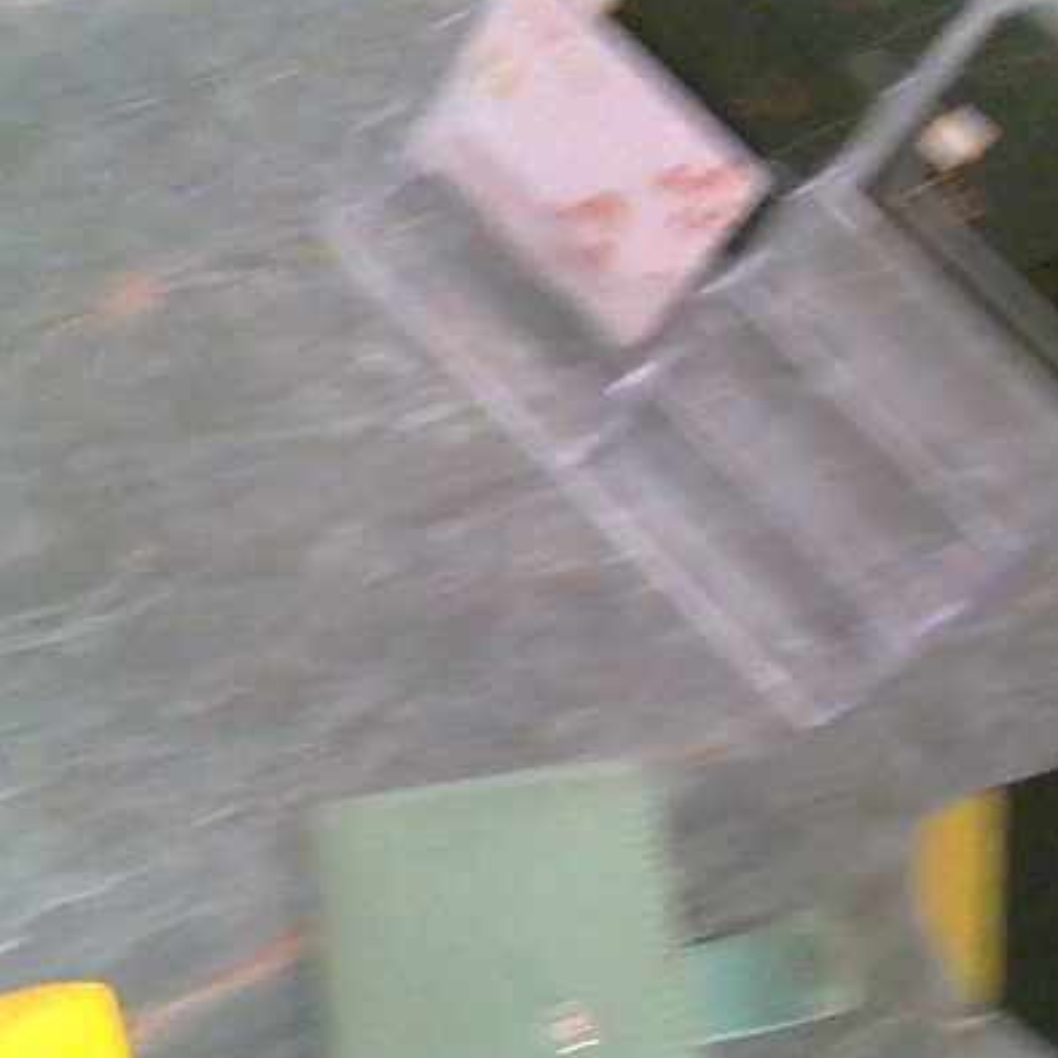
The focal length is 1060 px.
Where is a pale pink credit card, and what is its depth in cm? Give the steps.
Position in the image: (592, 165)
Edges: (462, 46), (705, 266)
Size in the image = √((705 − 462)² + (266 − 46)²) = 328 px
Physical size ≈ 8.7 cm
Distance = focal length × physical size / size in the image = 1060 × 8.7 / 328 = 28.1 cm
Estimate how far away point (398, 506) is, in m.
0.272
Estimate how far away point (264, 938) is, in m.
0.224
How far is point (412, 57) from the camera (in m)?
0.333
